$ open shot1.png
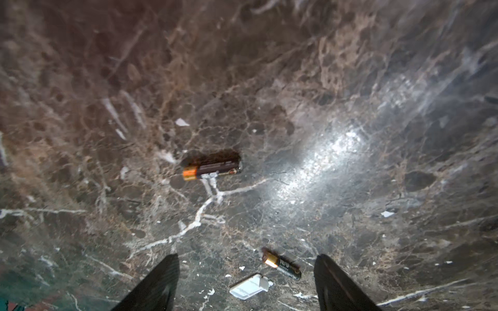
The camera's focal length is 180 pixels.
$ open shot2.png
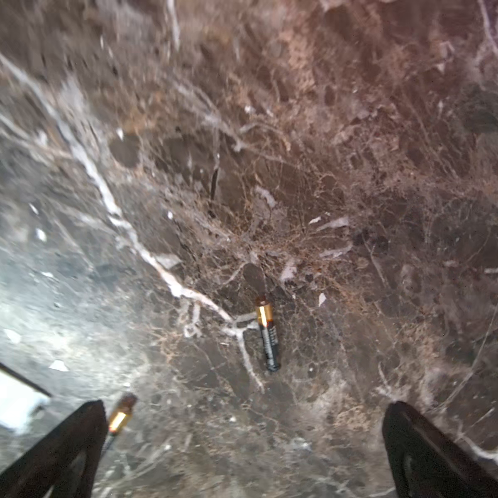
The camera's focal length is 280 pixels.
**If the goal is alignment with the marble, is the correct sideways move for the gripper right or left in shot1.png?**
right

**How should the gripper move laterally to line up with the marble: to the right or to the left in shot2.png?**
left

